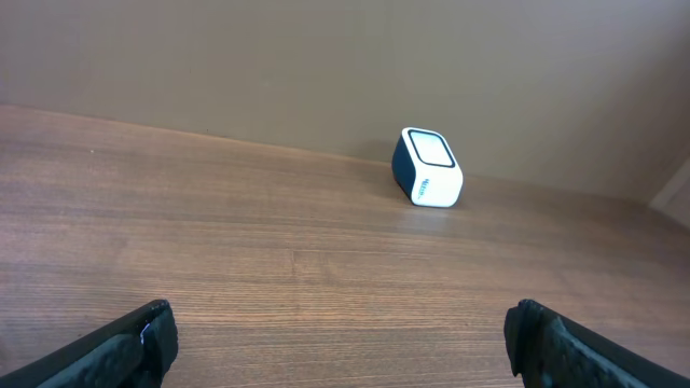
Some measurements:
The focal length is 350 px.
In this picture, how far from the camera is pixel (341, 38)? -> Its depth is about 21.2 inches.
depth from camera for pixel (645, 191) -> That's 33.9 inches.
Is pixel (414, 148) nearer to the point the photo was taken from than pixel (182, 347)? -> nope
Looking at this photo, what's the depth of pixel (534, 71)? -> Roughly 24.7 inches.
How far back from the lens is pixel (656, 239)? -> 27.2 inches.
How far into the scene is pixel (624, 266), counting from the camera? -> That's 21.9 inches.
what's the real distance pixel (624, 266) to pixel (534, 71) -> Straight line: 14.3 inches.
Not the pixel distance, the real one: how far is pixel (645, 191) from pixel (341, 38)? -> That's roughly 33.5 inches.
